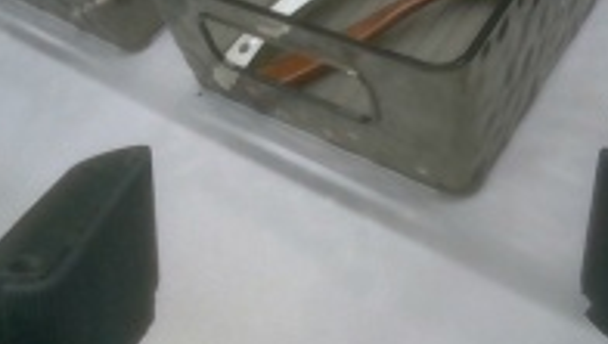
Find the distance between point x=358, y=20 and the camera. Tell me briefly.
The distance between the lens and point x=358, y=20 is 33 cm.
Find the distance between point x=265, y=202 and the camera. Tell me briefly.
The distance between the lens and point x=265, y=202 is 28 cm.
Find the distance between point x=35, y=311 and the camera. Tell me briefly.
The distance between the lens and point x=35, y=311 is 6 cm.
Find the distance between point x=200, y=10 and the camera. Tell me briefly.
The distance between the lens and point x=200, y=10 is 26 cm.
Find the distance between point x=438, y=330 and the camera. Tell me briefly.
The distance between the lens and point x=438, y=330 is 24 cm.
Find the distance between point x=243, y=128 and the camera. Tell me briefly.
The distance between the lens and point x=243, y=128 is 31 cm.
